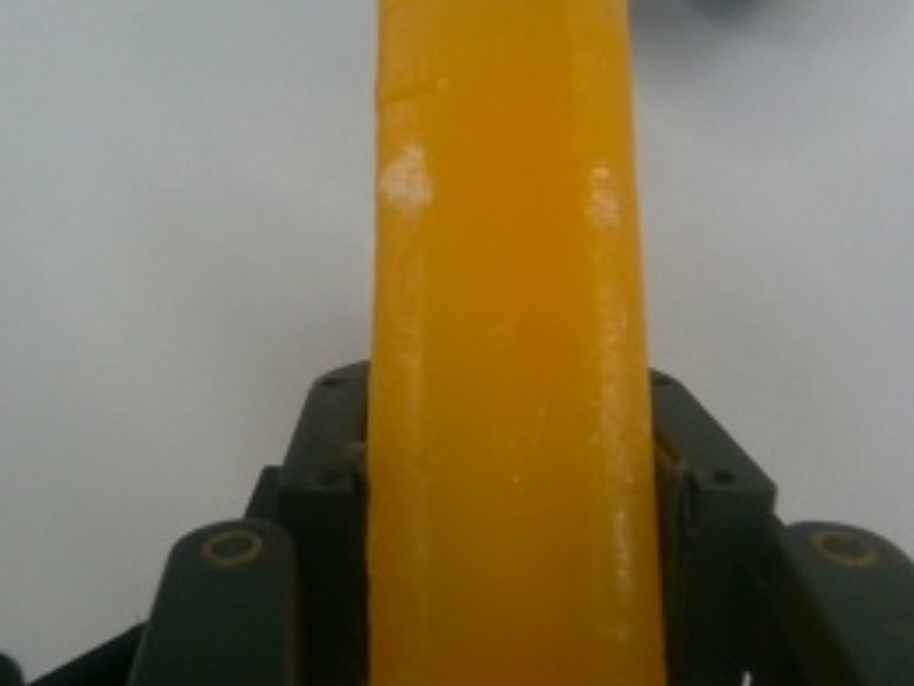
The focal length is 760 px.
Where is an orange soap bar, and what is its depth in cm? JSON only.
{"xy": [516, 635], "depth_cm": 7.6}
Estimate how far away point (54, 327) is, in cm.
20.4
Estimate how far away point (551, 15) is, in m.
0.087
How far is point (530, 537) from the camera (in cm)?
7.7
